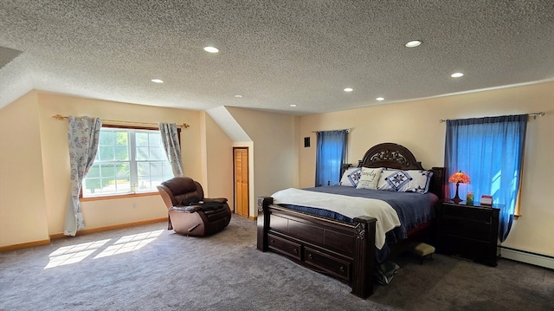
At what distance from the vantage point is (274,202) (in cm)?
378

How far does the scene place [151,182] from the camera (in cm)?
521

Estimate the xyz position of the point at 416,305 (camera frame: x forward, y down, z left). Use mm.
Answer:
(2393, 1423, -1328)

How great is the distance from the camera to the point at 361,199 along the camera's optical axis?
3.04 m

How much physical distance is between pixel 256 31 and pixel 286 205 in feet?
7.90

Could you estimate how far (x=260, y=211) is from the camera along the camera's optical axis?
379cm

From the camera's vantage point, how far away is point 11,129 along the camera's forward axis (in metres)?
3.64

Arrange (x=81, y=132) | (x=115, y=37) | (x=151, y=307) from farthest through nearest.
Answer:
(x=81, y=132)
(x=151, y=307)
(x=115, y=37)

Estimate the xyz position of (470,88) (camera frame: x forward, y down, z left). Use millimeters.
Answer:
(3467, -918, -2663)

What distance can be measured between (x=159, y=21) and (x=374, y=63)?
192cm

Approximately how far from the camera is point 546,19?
5.32 feet

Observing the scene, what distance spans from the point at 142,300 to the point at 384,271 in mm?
2552

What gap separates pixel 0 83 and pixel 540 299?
6.01m

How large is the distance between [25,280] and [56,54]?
2.54m

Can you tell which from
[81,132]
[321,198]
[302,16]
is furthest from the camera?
[81,132]

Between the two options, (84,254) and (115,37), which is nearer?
(115,37)

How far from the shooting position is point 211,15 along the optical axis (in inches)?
62.5

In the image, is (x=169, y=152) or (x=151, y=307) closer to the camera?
(x=151, y=307)

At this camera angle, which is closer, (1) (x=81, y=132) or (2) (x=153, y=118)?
(1) (x=81, y=132)

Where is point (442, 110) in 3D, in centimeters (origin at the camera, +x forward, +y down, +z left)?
(406, -73, -267)

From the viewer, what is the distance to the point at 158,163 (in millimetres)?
5285

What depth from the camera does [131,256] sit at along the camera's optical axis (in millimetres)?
3477

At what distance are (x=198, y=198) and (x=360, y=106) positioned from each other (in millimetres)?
3640
